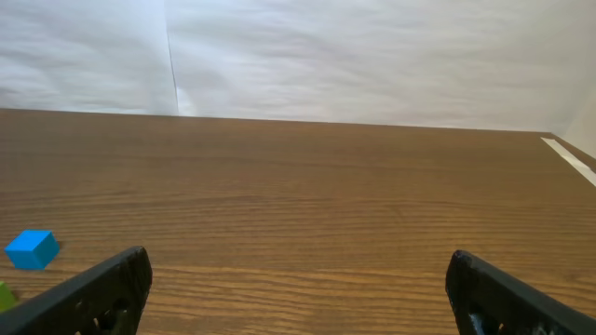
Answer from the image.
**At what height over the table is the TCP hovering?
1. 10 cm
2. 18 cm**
2

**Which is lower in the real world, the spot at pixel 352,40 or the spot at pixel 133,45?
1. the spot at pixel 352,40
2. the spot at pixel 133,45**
2

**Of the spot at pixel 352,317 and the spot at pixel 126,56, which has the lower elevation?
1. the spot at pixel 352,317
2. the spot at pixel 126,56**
1

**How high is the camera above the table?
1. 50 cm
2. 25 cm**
2

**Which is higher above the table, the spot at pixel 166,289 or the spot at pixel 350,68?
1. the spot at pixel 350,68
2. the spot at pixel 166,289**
1

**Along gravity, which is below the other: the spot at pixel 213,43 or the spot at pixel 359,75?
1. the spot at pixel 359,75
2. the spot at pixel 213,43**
1

